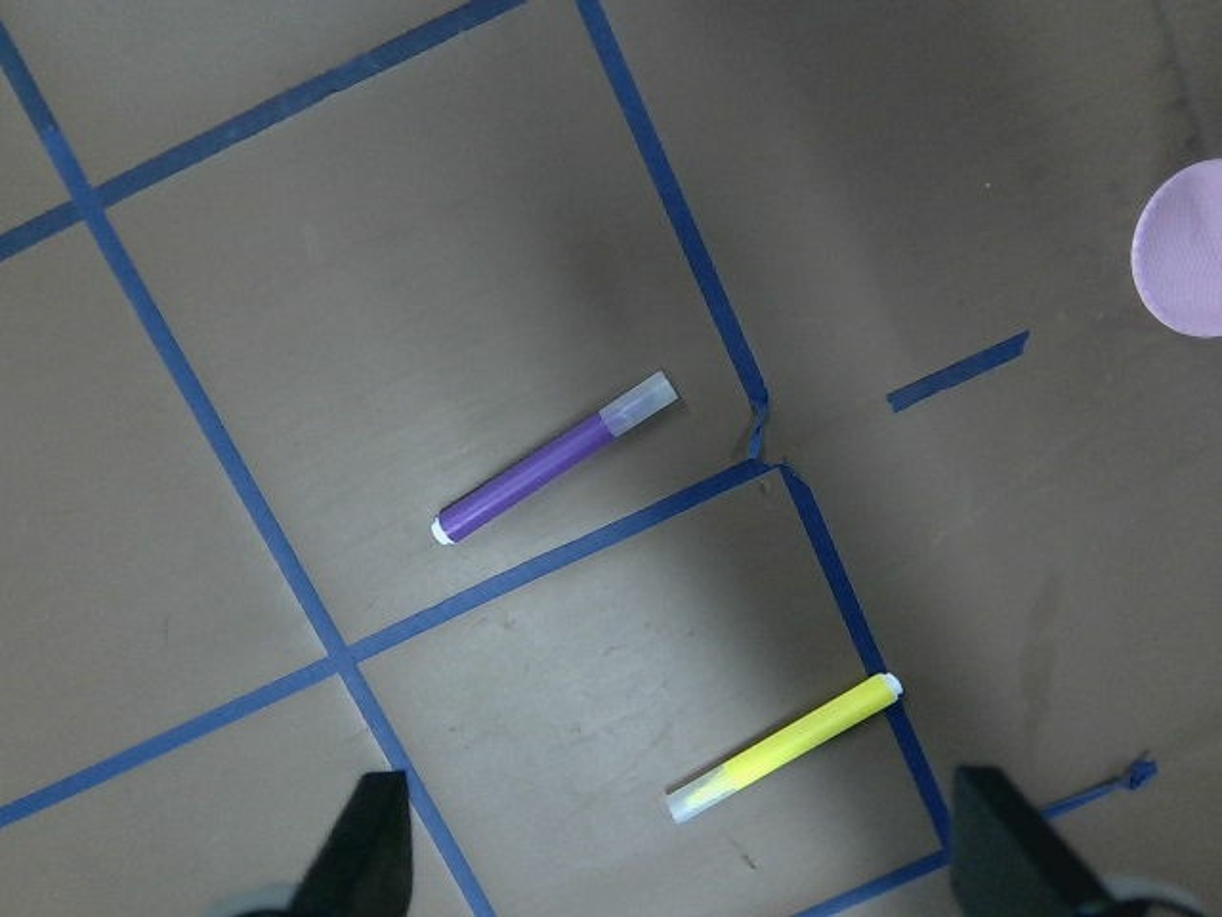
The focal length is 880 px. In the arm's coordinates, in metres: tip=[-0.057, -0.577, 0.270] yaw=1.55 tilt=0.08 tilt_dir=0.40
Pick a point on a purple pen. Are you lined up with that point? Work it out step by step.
Purple pen: pixel (655, 392)
Where the gripper would land: (622, 482)
Offset right in the image ≈ 0.016 m
Offset up in the image ≈ 0.043 m
Image right, in the arm's axes = (cos(yaw), sin(yaw)) = (cos(1.55), sin(1.55)) = (0.021, 1.000)
Image up, in the arm's axes = (-sin(yaw), cos(yaw)) = (-1.000, 0.021)
Move = offset right × image right + offset up × image up = 0.016 × (0.021, 1.000) + 0.043 × (-1.000, 0.021) = (-0.043, 0.017) m
New position = tip + move = (-0.057, -0.577) + (-0.043, 0.017) = (-0.100, -0.560) m
Distance to move = √((-0.043)² + 0.017²) = 0.046 m
Lined up (within 0.02 m)? 0.046 ≥ 0.02, so no
